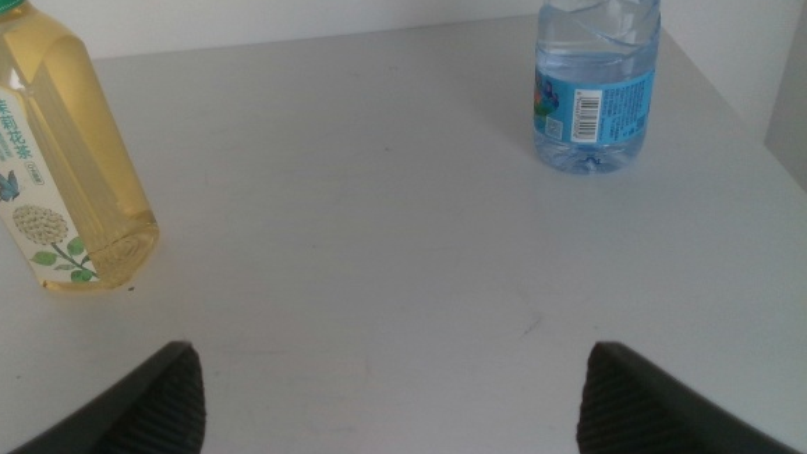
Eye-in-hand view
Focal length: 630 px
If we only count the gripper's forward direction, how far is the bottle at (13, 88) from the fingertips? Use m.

0.173 m along the approach axis.

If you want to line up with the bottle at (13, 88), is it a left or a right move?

Left, judging by the image.

